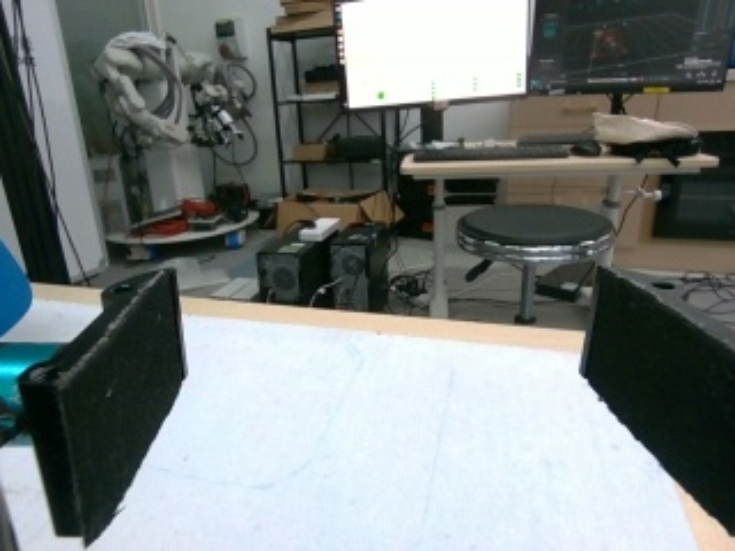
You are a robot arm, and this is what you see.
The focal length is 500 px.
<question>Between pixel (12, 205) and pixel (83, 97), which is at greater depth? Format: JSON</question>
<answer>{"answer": "pixel (83, 97)"}</answer>
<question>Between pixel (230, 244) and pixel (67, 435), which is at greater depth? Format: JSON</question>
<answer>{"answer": "pixel (230, 244)"}</answer>
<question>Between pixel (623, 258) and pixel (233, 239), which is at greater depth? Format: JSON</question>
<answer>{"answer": "pixel (233, 239)"}</answer>
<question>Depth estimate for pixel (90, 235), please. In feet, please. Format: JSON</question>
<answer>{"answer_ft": 7.7}</answer>
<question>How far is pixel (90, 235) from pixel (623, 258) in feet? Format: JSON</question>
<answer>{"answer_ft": 8.5}</answer>
